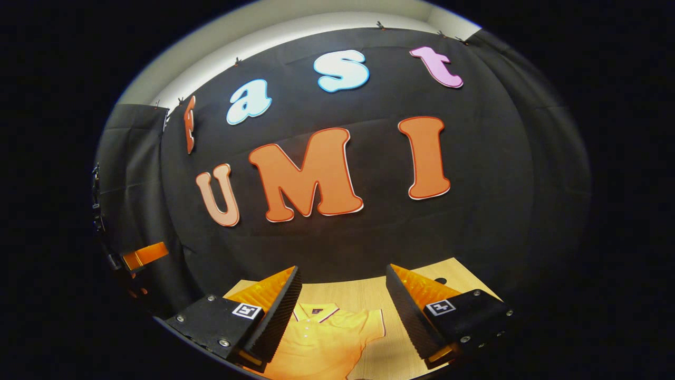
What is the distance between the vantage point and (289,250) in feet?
2.062

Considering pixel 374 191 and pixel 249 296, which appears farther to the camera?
pixel 374 191

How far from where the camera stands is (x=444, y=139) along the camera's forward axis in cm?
45.8

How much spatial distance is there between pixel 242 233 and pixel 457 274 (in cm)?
90.2

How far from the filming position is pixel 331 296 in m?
0.571

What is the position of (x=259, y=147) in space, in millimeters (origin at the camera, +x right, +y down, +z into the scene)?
(-274, -187, 528)

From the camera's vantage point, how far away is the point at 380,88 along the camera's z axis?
1.476 ft

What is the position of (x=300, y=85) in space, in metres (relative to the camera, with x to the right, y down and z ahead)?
(-0.132, -0.435, 0.472)

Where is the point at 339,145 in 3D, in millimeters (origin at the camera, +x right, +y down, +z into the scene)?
(3, -169, 499)

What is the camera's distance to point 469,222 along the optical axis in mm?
515

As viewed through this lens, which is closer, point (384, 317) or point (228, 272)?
point (384, 317)

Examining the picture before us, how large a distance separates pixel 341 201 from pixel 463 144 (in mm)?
494

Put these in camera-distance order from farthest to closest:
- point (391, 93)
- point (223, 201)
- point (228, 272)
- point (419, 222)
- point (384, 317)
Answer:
point (228, 272) → point (223, 201) → point (419, 222) → point (391, 93) → point (384, 317)

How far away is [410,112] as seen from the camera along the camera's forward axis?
1.493ft

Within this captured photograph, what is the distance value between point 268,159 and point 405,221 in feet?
1.731

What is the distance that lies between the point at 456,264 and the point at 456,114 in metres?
0.671

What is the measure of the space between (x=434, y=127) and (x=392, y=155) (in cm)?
19.2

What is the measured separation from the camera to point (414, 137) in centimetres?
46.6

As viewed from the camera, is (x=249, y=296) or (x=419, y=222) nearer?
(x=249, y=296)

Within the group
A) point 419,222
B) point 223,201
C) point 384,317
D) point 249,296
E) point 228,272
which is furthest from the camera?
point 228,272

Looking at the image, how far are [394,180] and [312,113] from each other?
359 mm

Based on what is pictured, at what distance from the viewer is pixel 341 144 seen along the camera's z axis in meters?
0.497

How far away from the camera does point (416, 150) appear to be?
474 millimetres
